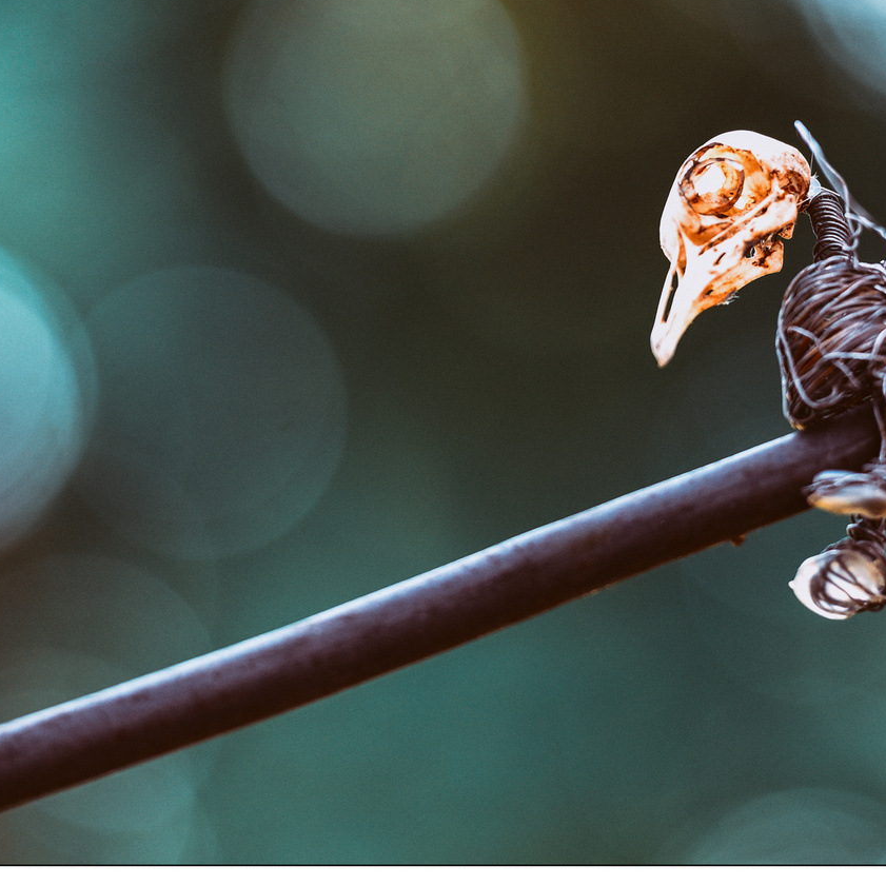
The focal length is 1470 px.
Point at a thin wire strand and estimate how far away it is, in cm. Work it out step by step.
Pixel: (842, 190)
Opposite edges: (795, 120), (885, 240)
Apparent size = √((885 − 795)² + (240 − 120)²) = 150 px
Actual size ≈ 2.1 cm
Depth = focal length × actual size / apparent size = 1470 × 2.1 / 150 = 20.6 cm
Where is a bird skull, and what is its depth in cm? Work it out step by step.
Pixel: (725, 225)
Opposite edges: (655, 359), (772, 139)
Apparent size = √((772 − 655)² + (359 − 139)²) = 249 px
Actual size ≈ 3.3 cm
Depth = focal length × actual size / apparent size = 1470 × 3.3 / 249 = 19.5 cm
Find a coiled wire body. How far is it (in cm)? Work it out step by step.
Pixel: (848, 374)
Opposite edges: (834, 192), (865, 611)
Apparent size = √((865 − 834)² + (611 − 192)²) = 420 px
Actual size ≈ 4.9 cm
Depth = focal length × actual size / apparent size = 1470 × 4.9 / 420 = 17.2 cm
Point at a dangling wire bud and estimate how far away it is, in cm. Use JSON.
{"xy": [850, 573], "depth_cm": 17.2}
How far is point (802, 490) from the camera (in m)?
0.16
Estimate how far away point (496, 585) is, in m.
0.16
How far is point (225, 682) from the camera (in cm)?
15.6
